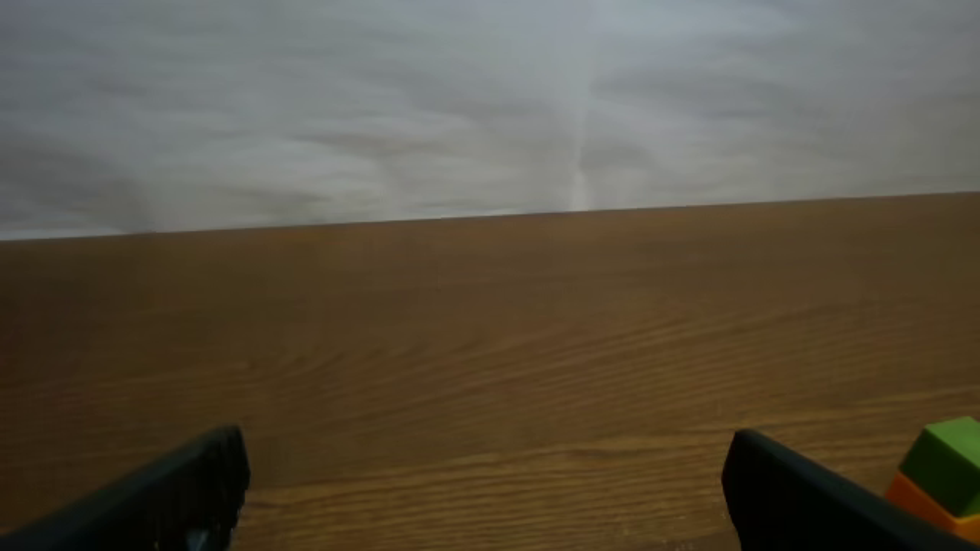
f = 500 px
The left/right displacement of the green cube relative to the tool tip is 19.2 cm right.
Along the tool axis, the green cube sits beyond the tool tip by 8.5 cm.
